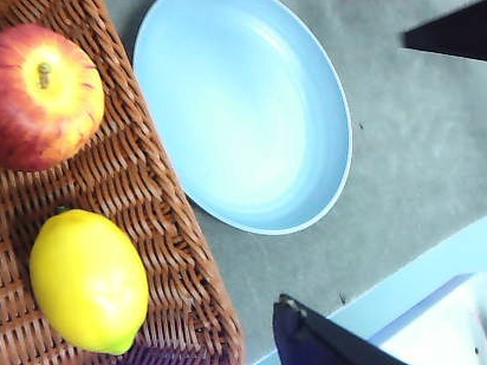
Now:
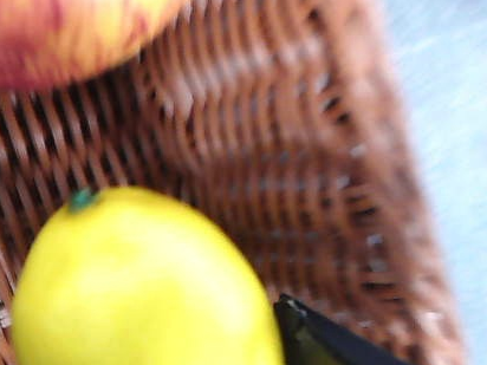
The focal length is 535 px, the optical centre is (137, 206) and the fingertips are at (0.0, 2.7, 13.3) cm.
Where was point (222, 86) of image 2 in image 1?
[107, 174]
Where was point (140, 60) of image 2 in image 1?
[68, 168]
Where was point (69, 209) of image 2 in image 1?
[56, 213]
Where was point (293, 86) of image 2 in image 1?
[135, 168]
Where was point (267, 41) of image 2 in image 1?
[122, 153]
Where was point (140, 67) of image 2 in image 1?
[69, 171]
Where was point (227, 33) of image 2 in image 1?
[107, 152]
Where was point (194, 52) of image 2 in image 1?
[94, 161]
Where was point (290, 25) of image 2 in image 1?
[130, 145]
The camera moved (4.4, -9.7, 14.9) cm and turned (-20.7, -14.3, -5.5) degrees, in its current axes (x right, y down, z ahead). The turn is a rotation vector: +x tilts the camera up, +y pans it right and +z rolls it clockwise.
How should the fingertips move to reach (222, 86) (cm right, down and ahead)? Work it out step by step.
In image 1: (107, 174)
Lens distortion: small
Corrected for the turn = (107, 174) rotated by (20.7, 14.3, 5.5) degrees = (261, -33)
Disparity in y = -33 - 86 = -119 px
Pixels from centre = -33 - 206 = -239 px
Depth = (focal length × move down - pixels from centre × move ahead) / disparity = (535 × (-9.7) - (-239) × 14.9) / (-119) = (-5189.5 - (-3561.1)) / (-119) = -1628.4 / (-119) = 13.7 cm
Right of the camera = (x - centre x) × depth / focal length = (222 - 137) × 13.7 / 535 = 2.2 cm
Down from the camera = (y - centre y) × depth / focal length = (86 - 206) × 13.7 / 535 = -3.1 cm
Offset = (right, down, depth) - fingertips = (2.2, -3.1, 13.7) - (0.0, 2.7, 13.3) = (2.2, -5.8, 0.4) cm
Between the fingers? no
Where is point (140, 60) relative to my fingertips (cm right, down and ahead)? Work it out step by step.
In image 1: (68, 168)
Lens distortion: small
Corrected for the turn = (68, 168) rotated by (20.7, 14.3, 5.5) degrees = (218, -42)
Disparity in y = -42 - 60 = -102 px
Pixels from centre = -42 - 206 = -248 px
Depth = (focal length × move down - pixels from centre × move ahead) / disparity = (535 × (-9.7) - (-248) × 14.9) / (-102) = (-5189.5 - (-3695.2)) / (-102) = -1494.3 / (-102) = 14.7 cm
Right of the camera = (x - centre x) × depth / focal length = (140 - 137) × 14.7 / 535 = 0.1 cm
Down from the camera = (y - centre y) × depth / focal length = (60 - 206) × 14.7 / 535 = -4.0 cm
Offset = (right, down, depth) - fingertips = (0.1, -4.0, 14.7) - (0.0, 2.7, 13.3) = (0.1, -6.7, 1.4) cm
Between the fingers? no
